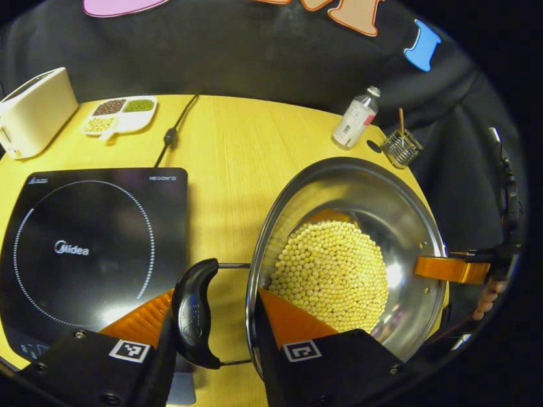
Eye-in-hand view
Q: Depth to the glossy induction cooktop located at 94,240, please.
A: 0.153 m
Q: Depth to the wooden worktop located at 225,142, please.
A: 0.357 m
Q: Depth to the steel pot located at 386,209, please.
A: 0.239 m
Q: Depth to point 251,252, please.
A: 0.255 m
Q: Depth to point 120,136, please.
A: 0.294 m
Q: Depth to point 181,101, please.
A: 0.397 m
